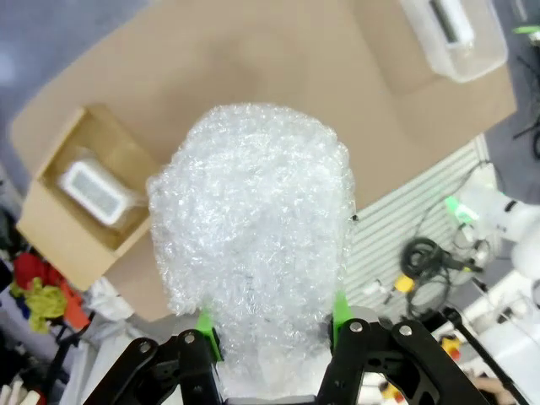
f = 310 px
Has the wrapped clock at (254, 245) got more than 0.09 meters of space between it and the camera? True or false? True
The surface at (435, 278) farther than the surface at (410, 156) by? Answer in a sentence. The front-to-back separation from the surface at (410, 156) back to the surface at (435, 278) is 0.296 meters.
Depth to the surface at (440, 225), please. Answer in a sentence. By my estimate, the surface at (440, 225) is 0.901 meters from the camera.
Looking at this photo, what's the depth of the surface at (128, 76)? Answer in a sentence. The depth at the surface at (128, 76) is 0.516 meters.
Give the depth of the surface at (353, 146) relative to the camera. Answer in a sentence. The depth at the surface at (353, 146) is 0.631 meters.
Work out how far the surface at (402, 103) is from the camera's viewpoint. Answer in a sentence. The distance between the lens and the surface at (402, 103) is 0.612 meters.
